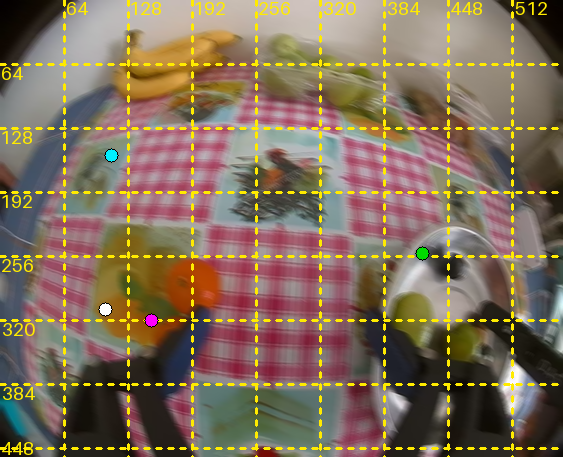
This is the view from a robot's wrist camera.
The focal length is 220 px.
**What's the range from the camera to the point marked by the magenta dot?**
about 14.5 cm

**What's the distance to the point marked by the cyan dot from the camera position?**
about 19.0 cm

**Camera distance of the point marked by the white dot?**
about 14.1 cm

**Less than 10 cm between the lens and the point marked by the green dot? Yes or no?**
no

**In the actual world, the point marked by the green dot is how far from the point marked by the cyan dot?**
about 36.6 cm

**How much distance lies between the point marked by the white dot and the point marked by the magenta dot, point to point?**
about 5.5 cm

